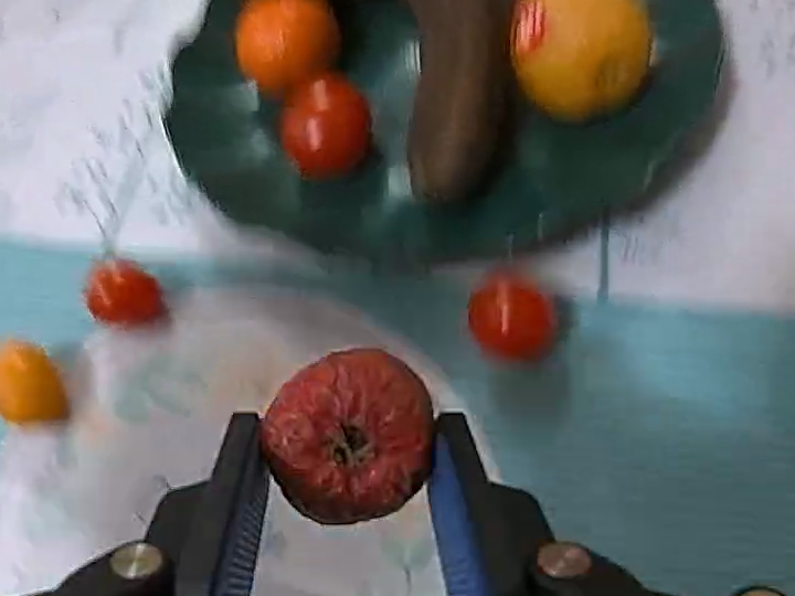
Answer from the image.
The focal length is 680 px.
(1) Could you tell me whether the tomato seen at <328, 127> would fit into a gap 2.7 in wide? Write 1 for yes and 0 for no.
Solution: 1
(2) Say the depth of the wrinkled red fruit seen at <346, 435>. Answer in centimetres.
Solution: roughly 11.4 cm
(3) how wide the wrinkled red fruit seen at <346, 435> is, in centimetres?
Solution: roughly 3.1 cm
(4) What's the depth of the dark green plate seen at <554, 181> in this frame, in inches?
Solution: roughly 8.9 in
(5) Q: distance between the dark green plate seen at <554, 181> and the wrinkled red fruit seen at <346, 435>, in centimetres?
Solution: roughly 14.6 cm
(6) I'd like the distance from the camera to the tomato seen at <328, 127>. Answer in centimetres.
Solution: roughly 24.7 cm
